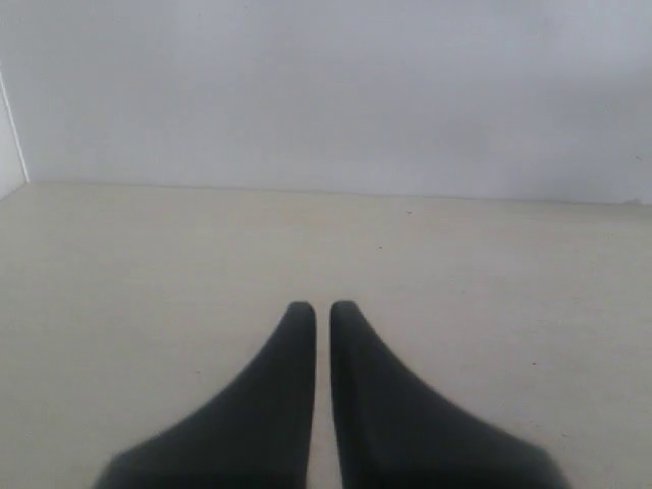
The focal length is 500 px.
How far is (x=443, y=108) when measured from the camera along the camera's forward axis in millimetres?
627

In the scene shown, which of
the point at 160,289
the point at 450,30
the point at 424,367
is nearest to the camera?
the point at 424,367

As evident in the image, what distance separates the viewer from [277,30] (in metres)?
0.59

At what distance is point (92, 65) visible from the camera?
618 millimetres

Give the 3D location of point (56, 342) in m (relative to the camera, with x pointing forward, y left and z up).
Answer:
(0.412, 0.218, -0.098)

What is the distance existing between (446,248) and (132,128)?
42.6 cm

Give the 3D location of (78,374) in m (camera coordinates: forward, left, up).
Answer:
(0.383, 0.185, -0.115)

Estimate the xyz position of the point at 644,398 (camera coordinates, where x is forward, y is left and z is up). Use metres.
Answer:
(0.392, -0.248, -0.137)

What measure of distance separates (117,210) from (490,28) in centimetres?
49.4

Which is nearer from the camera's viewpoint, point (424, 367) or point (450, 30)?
point (424, 367)

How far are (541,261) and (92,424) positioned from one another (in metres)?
0.47

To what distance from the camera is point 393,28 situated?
0.58 m

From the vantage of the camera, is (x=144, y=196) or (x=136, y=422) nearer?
(x=136, y=422)

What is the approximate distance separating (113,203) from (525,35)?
537 millimetres

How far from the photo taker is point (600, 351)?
438mm

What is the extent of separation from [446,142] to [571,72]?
16.0 cm

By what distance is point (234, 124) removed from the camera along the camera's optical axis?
64.7 centimetres

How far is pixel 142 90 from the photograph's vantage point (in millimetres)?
628

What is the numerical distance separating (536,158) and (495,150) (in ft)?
0.18

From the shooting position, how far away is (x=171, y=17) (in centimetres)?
58.7

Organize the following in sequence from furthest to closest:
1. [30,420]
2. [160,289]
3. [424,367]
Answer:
[160,289] > [424,367] > [30,420]

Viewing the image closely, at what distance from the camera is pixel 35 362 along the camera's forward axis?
391 millimetres
